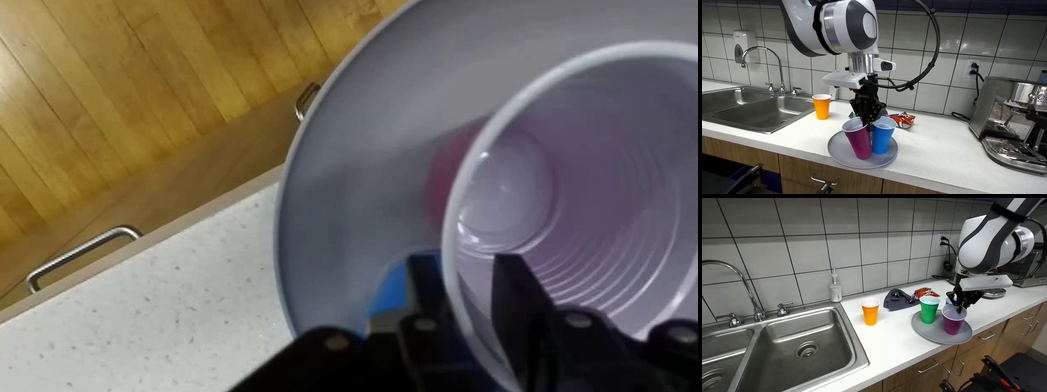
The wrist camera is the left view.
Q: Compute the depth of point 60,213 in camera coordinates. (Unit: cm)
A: Estimated at 129.7 cm.
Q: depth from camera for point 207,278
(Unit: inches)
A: Around 12.1 in.
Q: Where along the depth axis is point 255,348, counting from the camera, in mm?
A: The camera is 321 mm from point 255,348.
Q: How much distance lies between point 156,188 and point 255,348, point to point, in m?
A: About 0.772 m, straight-line.
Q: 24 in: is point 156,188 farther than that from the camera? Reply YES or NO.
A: YES.
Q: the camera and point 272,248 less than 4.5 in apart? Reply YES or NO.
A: NO.
